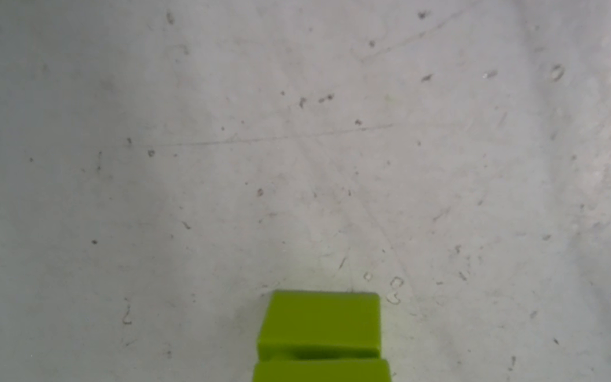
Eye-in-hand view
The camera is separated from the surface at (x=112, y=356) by 0.124 metres.
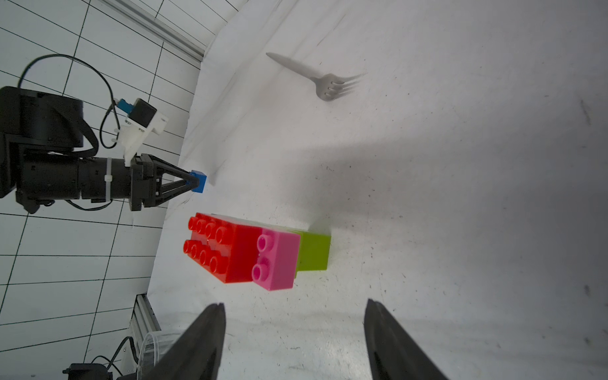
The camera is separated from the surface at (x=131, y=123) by 0.320 metres.
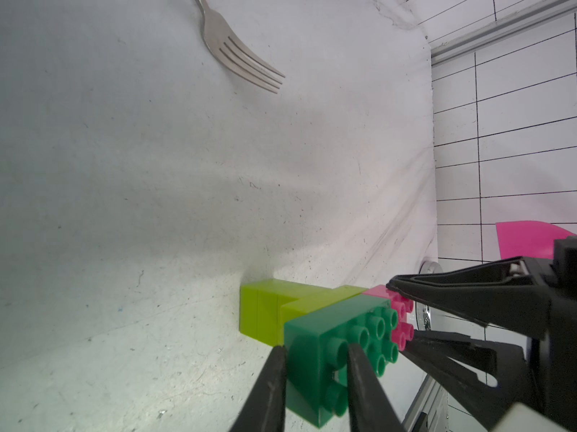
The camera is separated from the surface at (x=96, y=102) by 0.122 metres.
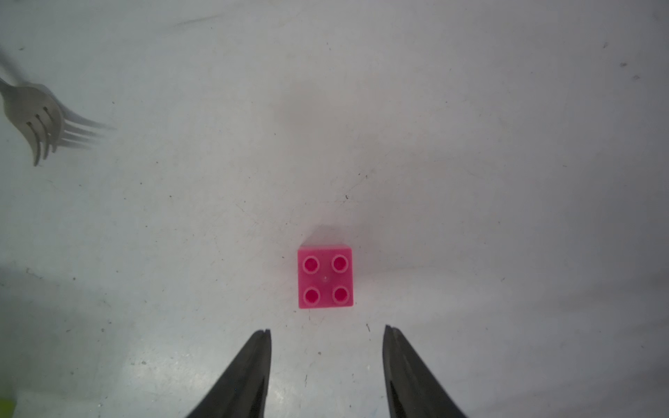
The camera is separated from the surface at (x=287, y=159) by 0.158 metres.
